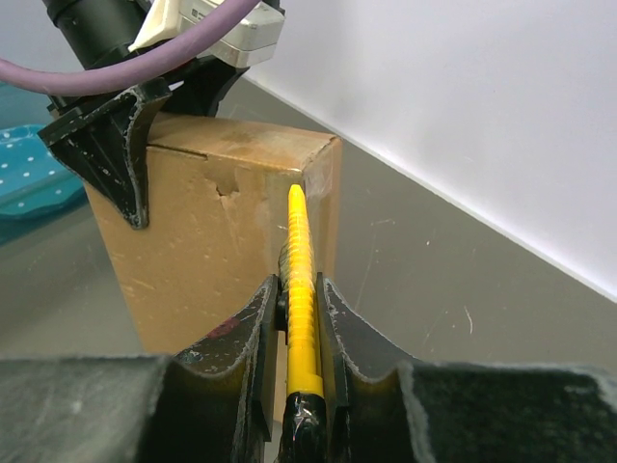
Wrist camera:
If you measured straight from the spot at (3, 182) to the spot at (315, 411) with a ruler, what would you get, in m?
0.631m
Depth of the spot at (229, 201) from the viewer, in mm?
234mm
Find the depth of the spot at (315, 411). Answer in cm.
8.9cm
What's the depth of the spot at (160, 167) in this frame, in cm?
24.2cm
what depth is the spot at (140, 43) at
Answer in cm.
20.1cm
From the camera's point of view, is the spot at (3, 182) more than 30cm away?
yes
